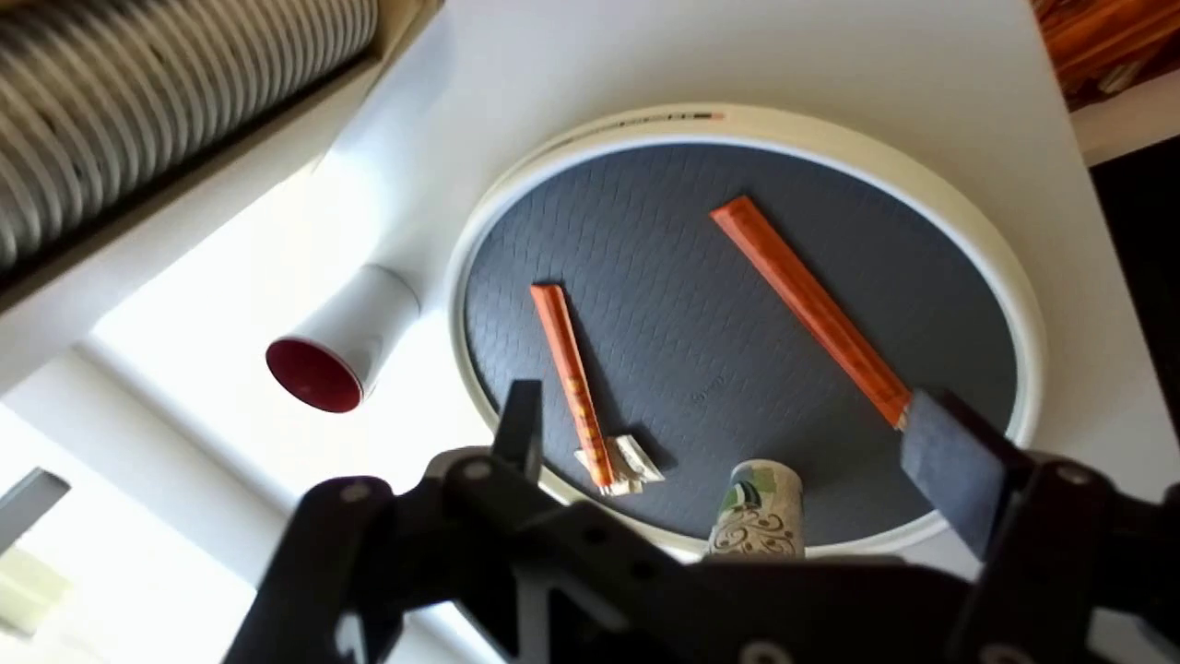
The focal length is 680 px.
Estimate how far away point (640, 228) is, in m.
0.464
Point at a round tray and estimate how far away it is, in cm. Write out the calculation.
Location: (719, 381)
Opposite edges: (450, 324), (1042, 333)
Apparent span = √((1042 − 450)² + (333 − 324)²) = 592 px
Real span ≈ 42.9 cm
Distance from the camera = focal length × real span / apparent span = 680 × 42.9 / 592 = 49.3 cm
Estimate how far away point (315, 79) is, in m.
0.389
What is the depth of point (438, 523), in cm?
11.1
